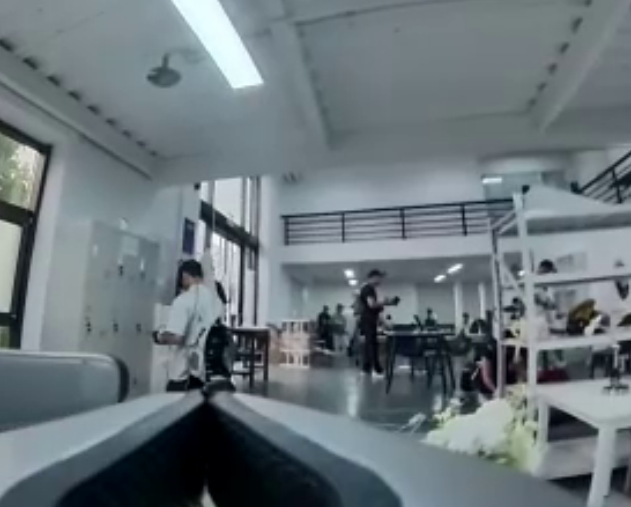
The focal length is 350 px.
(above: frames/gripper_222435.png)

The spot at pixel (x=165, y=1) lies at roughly 5.0 ft from the camera.
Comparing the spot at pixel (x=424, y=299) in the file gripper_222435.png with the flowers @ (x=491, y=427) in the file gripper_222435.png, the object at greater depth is the spot at pixel (x=424, y=299) in the file gripper_222435.png.
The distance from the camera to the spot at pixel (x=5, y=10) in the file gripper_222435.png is 4.0 ft.
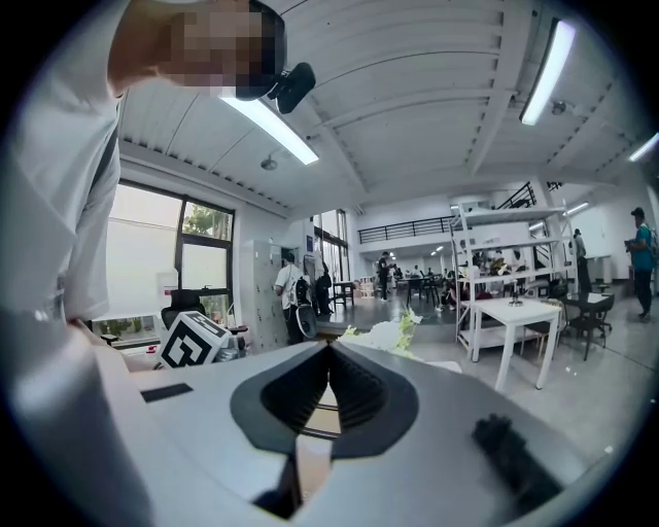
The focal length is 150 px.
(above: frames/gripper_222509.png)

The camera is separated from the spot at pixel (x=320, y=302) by 11.4 ft.
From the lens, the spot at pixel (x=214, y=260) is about 7.6 ft away.
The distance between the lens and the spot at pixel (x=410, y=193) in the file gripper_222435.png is 17.9 ft.
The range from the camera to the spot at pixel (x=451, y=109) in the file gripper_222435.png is 9.7 ft.
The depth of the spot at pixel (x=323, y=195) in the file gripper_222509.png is 10.1 ft.
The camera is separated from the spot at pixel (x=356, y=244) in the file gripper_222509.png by 16.0 ft.
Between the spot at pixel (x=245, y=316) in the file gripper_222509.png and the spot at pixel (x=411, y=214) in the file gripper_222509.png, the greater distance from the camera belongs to the spot at pixel (x=411, y=214) in the file gripper_222509.png.
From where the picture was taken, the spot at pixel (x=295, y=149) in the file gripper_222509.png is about 4.6 ft away.
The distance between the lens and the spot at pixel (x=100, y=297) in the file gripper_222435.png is 7.2 ft.
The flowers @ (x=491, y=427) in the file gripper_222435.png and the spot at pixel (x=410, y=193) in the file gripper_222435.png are 17.3 ft apart.
